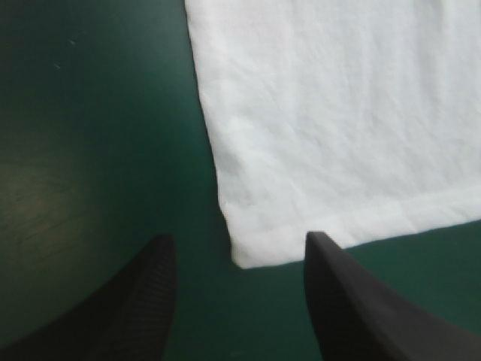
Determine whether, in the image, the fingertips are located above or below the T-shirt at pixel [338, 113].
In the image, the fingertips are below the T-shirt at pixel [338, 113].
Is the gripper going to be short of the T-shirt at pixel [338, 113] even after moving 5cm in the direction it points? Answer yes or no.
Yes
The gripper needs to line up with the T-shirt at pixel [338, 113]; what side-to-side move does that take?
Approximately 52mm to the right.
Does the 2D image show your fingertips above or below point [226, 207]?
The fingertips appear below point [226, 207] in the 2D image.
